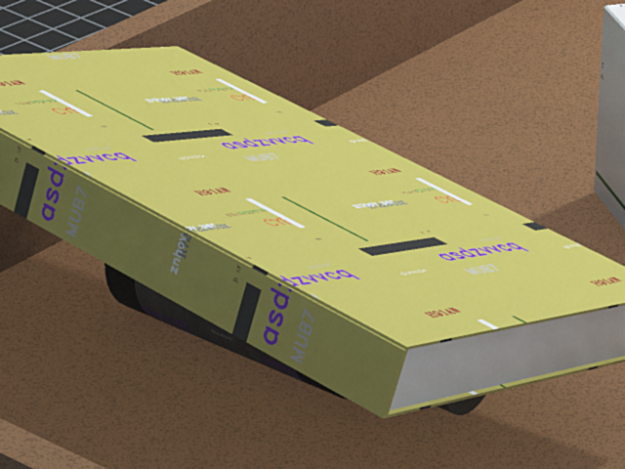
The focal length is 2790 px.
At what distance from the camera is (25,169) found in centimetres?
91.3

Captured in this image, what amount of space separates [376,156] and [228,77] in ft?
0.257

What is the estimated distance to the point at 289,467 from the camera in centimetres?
94.7

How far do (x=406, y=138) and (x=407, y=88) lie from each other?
0.050 metres

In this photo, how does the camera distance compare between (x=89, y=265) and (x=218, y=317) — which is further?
(x=89, y=265)

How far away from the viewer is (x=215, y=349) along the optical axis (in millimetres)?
1017

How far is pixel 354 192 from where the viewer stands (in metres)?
0.960

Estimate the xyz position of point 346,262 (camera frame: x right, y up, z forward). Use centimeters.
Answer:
(1.1, -0.9, 88.6)

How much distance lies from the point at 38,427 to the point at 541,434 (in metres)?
0.175

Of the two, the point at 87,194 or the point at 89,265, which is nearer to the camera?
the point at 87,194

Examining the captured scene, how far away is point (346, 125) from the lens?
1.183 metres

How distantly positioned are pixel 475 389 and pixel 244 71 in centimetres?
31.0

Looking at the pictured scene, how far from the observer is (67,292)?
1054 mm

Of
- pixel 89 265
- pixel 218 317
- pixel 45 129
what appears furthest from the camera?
pixel 89 265

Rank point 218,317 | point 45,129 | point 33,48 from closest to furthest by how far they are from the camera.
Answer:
point 218,317 → point 45,129 → point 33,48

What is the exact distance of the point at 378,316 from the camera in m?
0.846

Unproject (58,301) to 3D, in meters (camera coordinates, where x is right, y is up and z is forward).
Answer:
(-0.096, -0.025, 1.048)

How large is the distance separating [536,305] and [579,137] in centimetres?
28.5

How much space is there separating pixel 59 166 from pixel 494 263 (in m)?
0.148

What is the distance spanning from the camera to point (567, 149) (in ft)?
3.817

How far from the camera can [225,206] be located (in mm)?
906

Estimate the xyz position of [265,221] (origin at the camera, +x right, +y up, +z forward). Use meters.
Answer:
(-0.015, 0.004, 0.903)

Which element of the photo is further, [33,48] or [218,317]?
[33,48]
